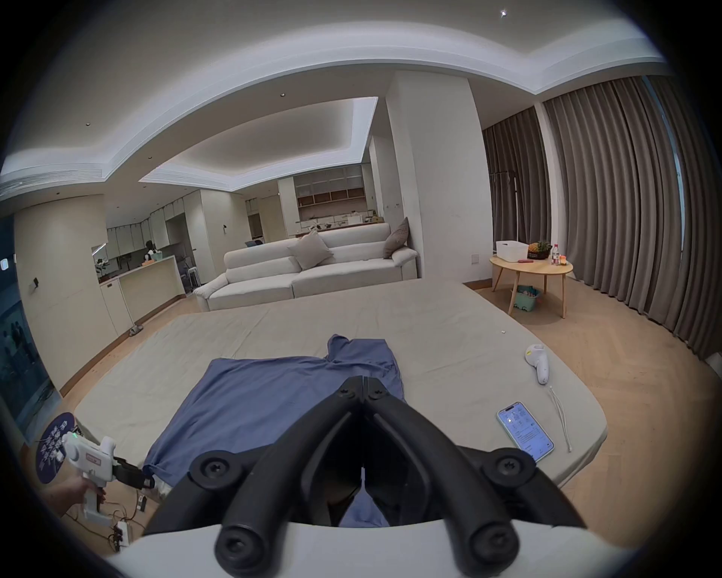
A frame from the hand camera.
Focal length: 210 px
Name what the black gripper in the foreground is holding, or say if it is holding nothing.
nothing
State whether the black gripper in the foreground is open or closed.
closed
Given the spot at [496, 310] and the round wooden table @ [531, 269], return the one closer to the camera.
The spot at [496, 310]
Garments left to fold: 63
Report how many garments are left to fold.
63 garments
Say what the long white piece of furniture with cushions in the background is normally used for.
sitting or lounging
